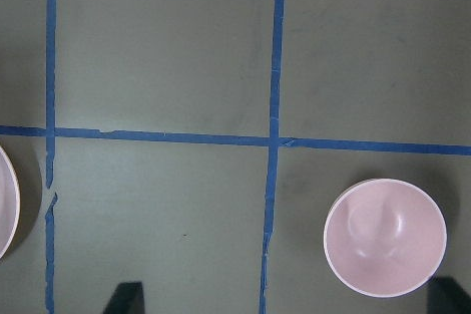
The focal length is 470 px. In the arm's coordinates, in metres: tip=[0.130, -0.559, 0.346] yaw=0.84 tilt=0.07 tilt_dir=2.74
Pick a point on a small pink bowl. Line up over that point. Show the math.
Small pink bowl: at (385, 232)
Going straight down, the gripper lands at: (270, 162)
Offset right in the picture ~ 0.124 m
Offset up in the picture ~ -0.080 m
Picture right, in the arm's axes = (cos(yaw), sin(yaw)) = (cos(0.84), sin(0.84)) = (0.667, 0.745)
Picture up, in the arm's axes = (-sin(yaw), cos(yaw)) = (-0.745, 0.667)
Move = offset right * picture right + offset up * picture up = 0.124 * (0.667, 0.745) + (-0.080) * (-0.745, 0.667) = (0.142, 0.039) m
Goal = tip + move = (0.130, -0.559) + (0.142, 0.039) = (0.272, -0.520) m
Length of the move = sqrt(0.142**2 + 0.039**2) = 0.147 m
Lined up to begin with (within 0.02 m)? 0.147 >= 0.02, so no
